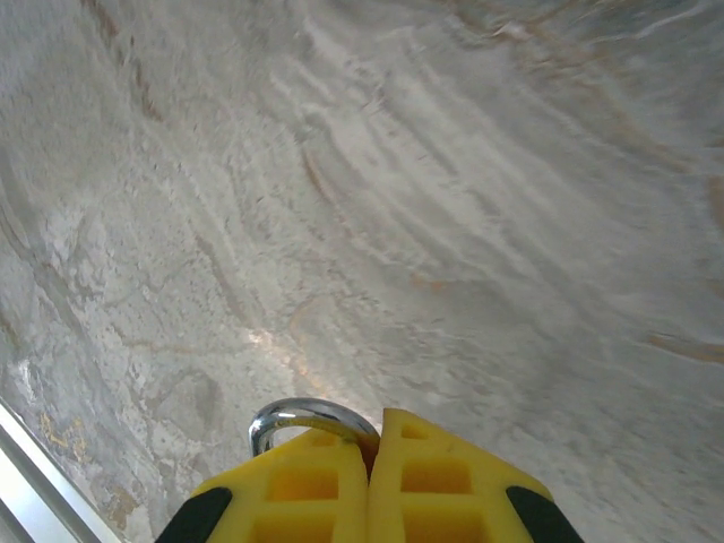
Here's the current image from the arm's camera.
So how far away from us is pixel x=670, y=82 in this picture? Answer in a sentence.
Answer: The distance from the camera to pixel x=670, y=82 comes out to 5.2 in.
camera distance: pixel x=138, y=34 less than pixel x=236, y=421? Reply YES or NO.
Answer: NO
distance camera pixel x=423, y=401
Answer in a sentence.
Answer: The depth of pixel x=423, y=401 is 6.0 in.
